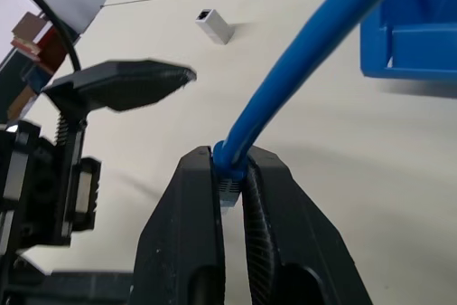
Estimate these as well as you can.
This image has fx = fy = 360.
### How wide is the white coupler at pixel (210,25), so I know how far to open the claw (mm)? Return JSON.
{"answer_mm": 22}

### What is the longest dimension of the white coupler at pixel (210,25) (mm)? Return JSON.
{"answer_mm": 39}

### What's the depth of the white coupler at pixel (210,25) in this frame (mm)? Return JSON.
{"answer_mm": 331}

